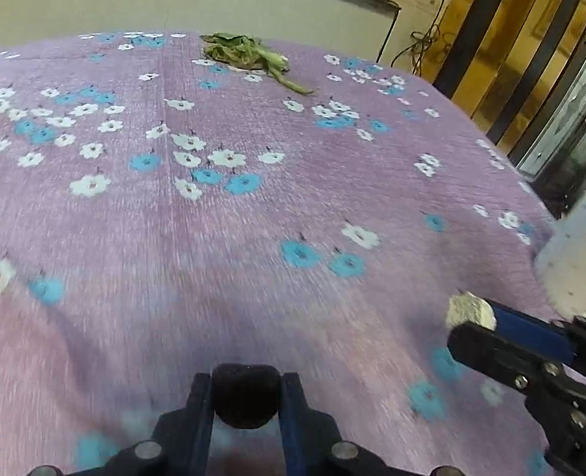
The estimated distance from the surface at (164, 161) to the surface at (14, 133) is 0.14 metres.
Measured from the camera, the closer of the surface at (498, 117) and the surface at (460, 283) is the surface at (460, 283).
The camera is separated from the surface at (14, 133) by 0.21 metres.
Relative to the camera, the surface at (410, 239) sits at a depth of 0.25 metres.
